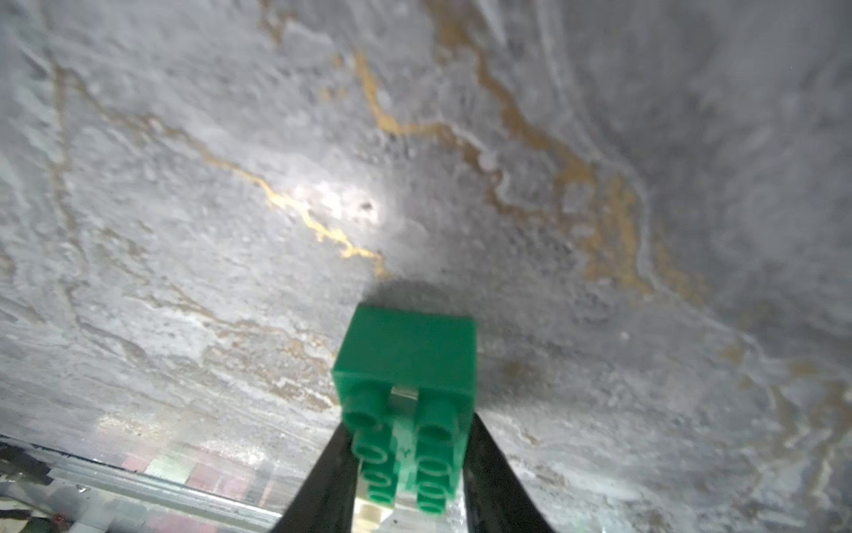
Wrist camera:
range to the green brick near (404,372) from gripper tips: 0.039 m
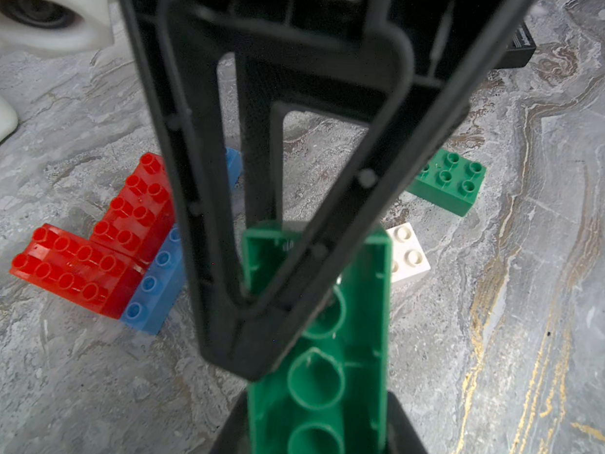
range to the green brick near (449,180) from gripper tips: 0.175 m
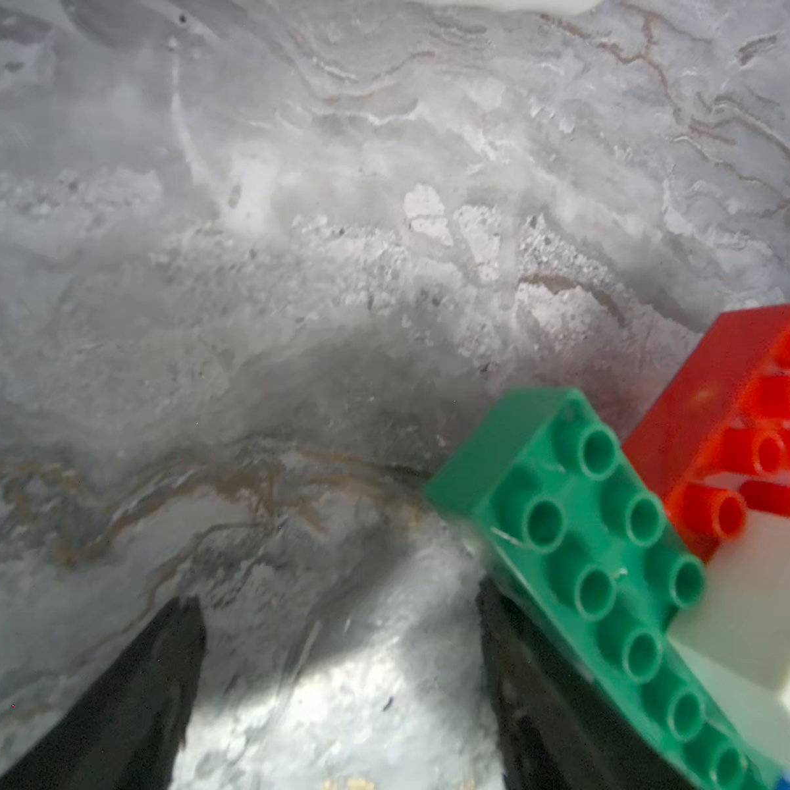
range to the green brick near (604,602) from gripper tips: 0.052 m
